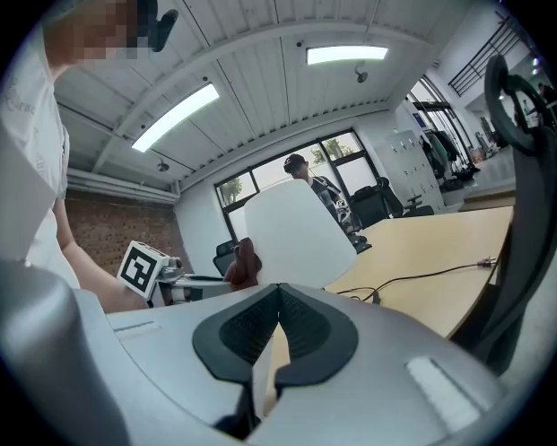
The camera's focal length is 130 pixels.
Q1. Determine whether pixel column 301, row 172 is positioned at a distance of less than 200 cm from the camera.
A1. yes

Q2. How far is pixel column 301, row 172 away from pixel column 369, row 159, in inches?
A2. Between pixel column 301, row 172 and pixel column 369, row 159, the distance is 99.4 in.

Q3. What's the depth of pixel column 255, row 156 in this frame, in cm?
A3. The depth of pixel column 255, row 156 is 256.8 cm.

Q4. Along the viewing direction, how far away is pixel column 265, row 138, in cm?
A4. The distance between the lens and pixel column 265, row 138 is 240.6 cm.

